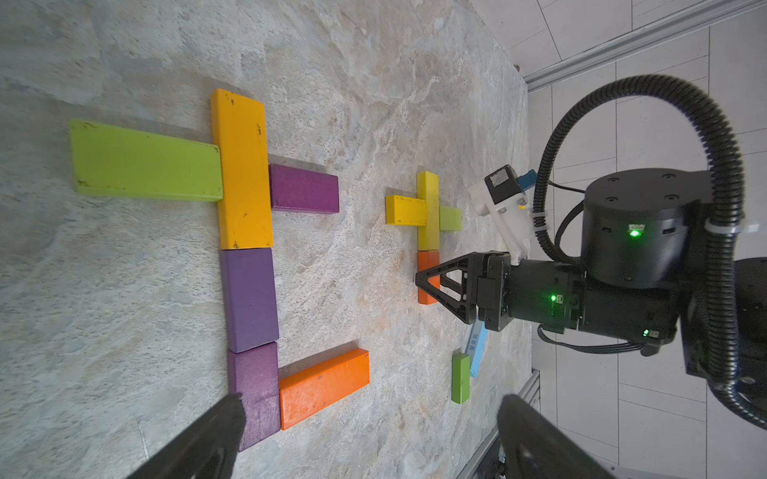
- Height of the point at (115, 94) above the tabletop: 0.000 meters
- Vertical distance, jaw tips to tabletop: 0.120 meters
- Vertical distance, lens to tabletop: 0.187 meters
